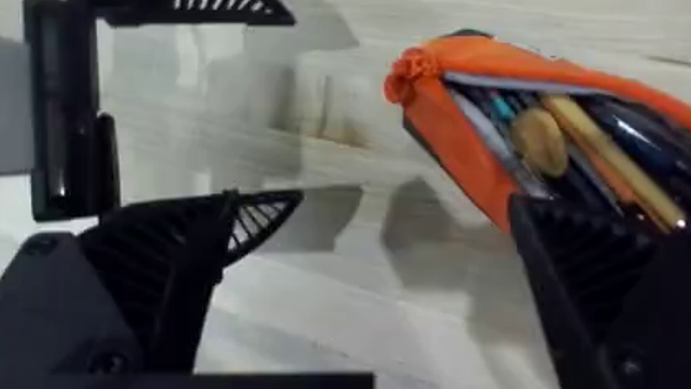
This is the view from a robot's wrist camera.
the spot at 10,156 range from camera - 25.6 cm
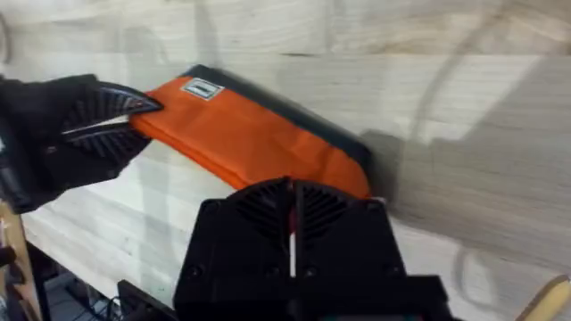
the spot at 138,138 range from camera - 28.8 cm
